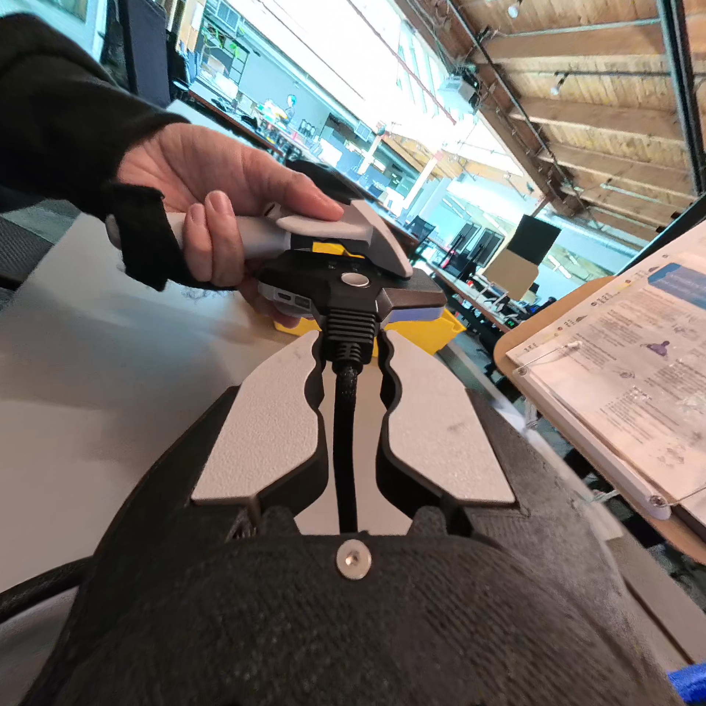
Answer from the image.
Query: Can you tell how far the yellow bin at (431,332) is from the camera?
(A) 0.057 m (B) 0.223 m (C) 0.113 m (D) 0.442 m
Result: (D) 0.442 m
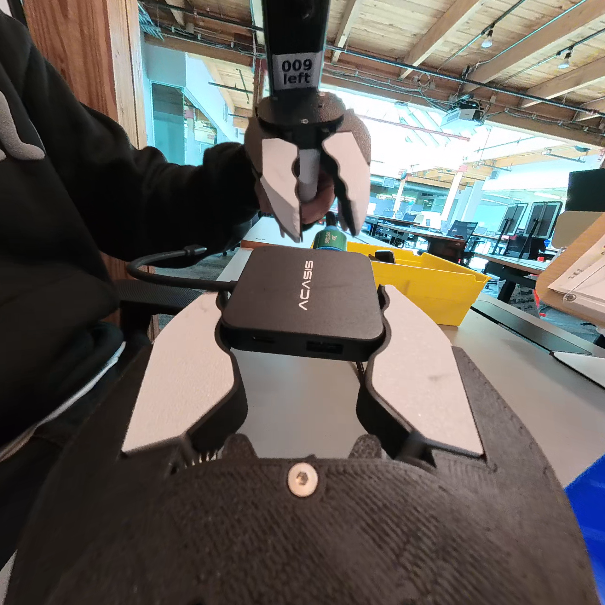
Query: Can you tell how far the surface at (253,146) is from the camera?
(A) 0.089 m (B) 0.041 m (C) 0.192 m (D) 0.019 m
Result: (C) 0.192 m
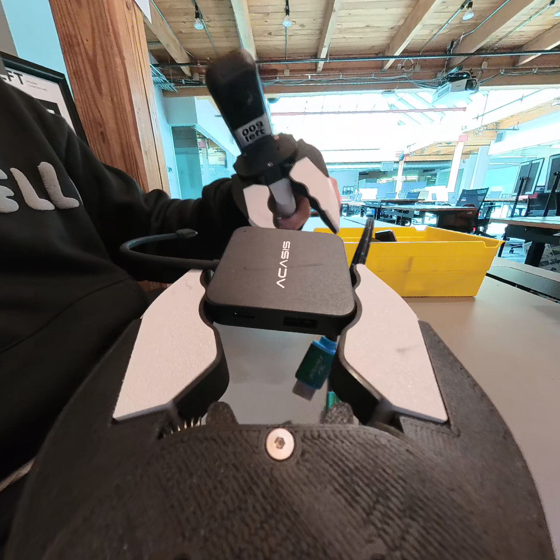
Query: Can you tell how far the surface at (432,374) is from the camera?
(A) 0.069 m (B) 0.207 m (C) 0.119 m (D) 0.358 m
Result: (A) 0.069 m
